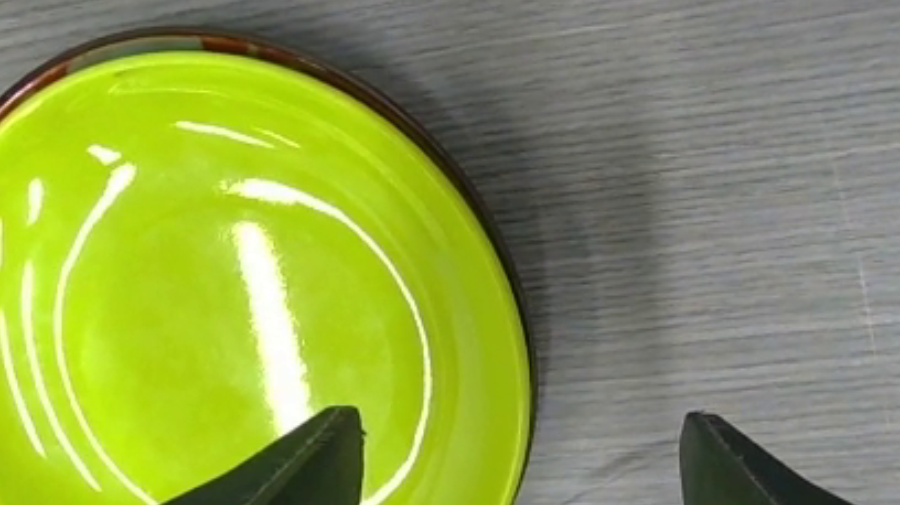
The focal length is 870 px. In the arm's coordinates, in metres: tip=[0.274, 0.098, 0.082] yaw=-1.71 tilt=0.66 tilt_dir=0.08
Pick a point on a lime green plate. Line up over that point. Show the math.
Lime green plate: pixel (193, 250)
Going straight down, the gripper lands at: (566, 338)
Error right in the image ~ -0.091 m
Error up in the image ~ 0.021 m
Image right, in the arm's axes = (cos(yaw), sin(yaw)) = (cos(-1.71), sin(-1.71)) = (-0.139, -0.990)
Image up, in the arm's axes = (-sin(yaw), cos(yaw)) = (0.990, -0.139)
Move = error right * image right + error up * image up = -0.091 * (-0.139, -0.990) + 0.021 * (0.990, -0.139) = (0.033, 0.087) m
New position = tip + move = (0.274, 0.098) + (0.033, 0.087) = (0.307, 0.185) m
Length of the move = sqrt(0.033**2 + 0.087**2) = 0.093 m
Lined up before moving (within 0.02 m)? 0.093 >= 0.02, so no
